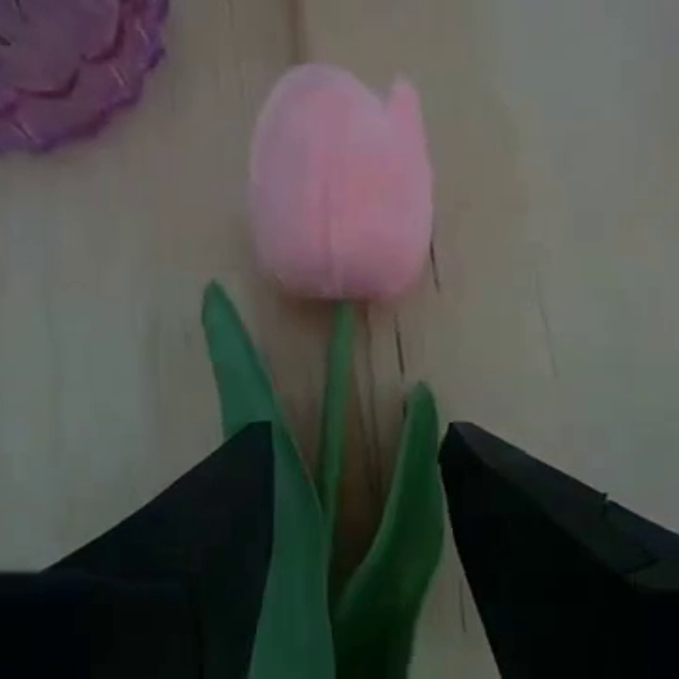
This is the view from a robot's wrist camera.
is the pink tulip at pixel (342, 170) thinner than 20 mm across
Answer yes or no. no
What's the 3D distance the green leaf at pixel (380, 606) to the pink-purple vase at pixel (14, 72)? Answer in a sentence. That's roughly 127 mm.
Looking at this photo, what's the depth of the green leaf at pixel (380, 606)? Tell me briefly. Close to 116 mm.
